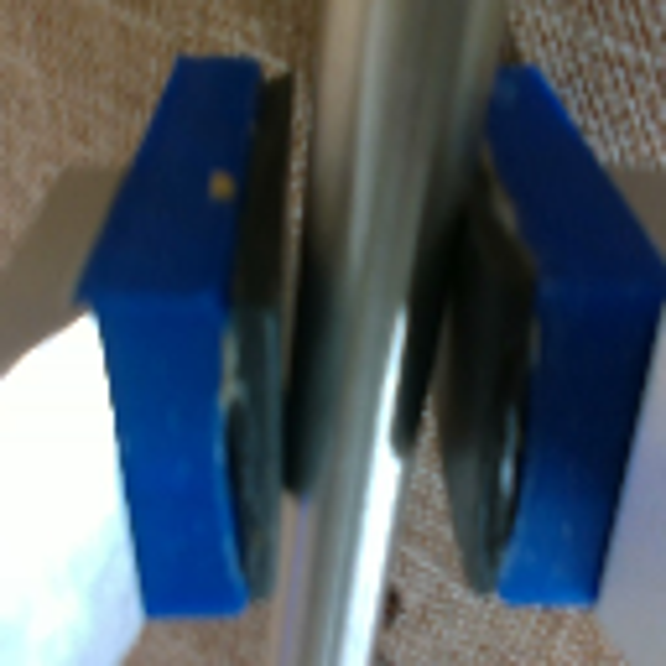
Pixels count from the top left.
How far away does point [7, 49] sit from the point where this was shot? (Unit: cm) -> Approx. 24.8 cm.
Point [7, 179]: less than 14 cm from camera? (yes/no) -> No.
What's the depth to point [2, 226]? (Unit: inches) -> Approx. 10.9 in.
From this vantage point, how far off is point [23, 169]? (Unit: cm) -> Approx. 26.4 cm.
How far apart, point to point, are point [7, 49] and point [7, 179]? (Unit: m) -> Approx. 0.040 m.
